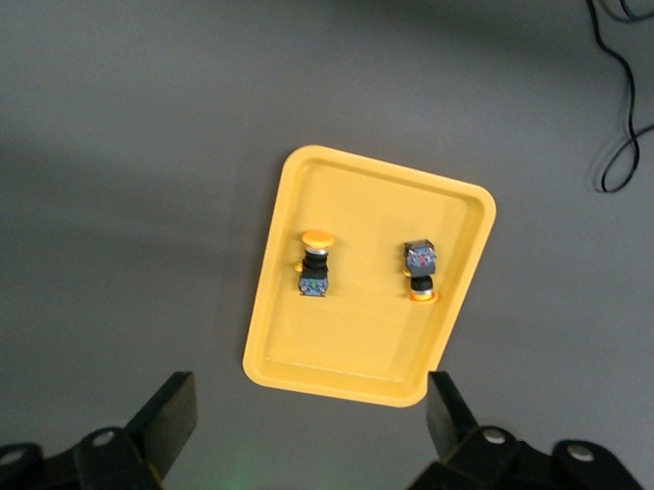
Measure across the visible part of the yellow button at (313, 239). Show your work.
Physical size ≈ 3.8 cm
Edges: (301, 239), (333, 239)
Size in the image = 333 - 301 = 32 px
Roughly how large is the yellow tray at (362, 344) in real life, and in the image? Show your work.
Physical size ≈ 26.2 cm
Edges: (264, 259), (460, 305)
Size in the image = sqrt((460 - 264)^2 + (305 - 259)^2) = 201 px
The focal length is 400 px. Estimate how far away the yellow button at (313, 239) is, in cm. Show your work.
Distance from the camera = focal length * physical size / size in the image = 400 * 3.8 / 32 = 47.5 cm
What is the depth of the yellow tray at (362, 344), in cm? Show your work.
Distance from the camera = focal length * physical size / size in the image = 400 * 26.2 / 201 = 52.1 cm
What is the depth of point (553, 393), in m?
0.615
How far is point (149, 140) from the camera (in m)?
0.459
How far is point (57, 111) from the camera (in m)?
0.444
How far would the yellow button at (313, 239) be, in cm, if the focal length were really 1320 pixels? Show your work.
Distance from the camera = focal length * physical size / size in the image = 1320 * 3.8 / 32 = 156.8 cm
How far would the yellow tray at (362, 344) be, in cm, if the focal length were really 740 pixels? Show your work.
Distance from the camera = focal length * physical size / size in the image = 740 * 26.2 / 201 = 96.5 cm
